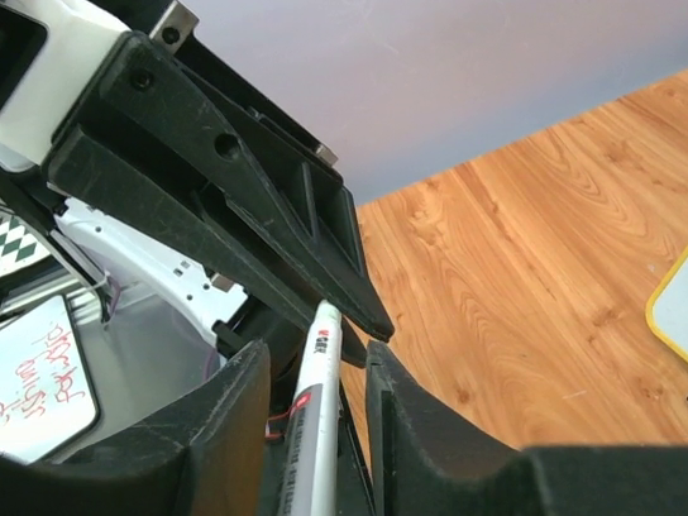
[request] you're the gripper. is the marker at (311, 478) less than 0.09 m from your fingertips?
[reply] yes
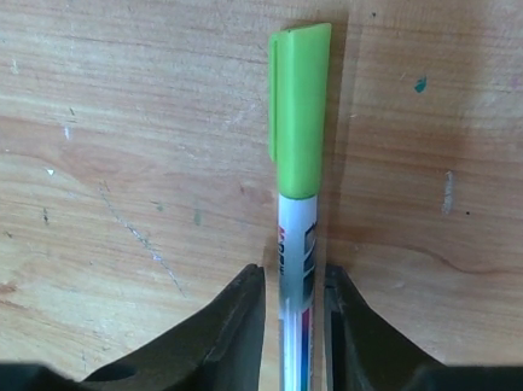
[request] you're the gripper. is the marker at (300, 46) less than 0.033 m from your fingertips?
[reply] no
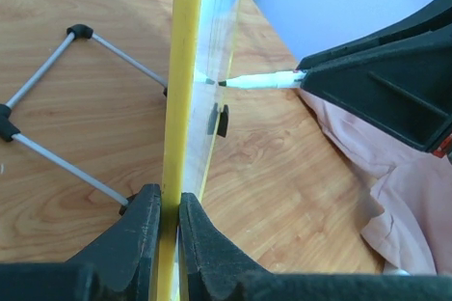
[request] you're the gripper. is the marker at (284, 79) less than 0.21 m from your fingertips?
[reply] yes
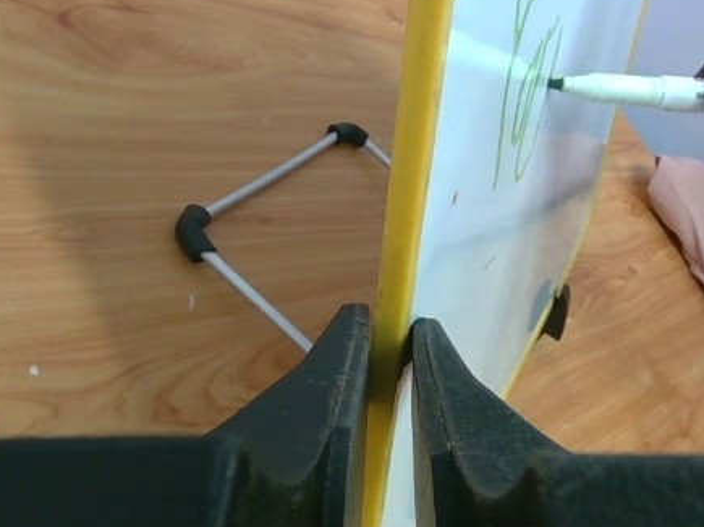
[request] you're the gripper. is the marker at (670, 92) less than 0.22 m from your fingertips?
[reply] yes
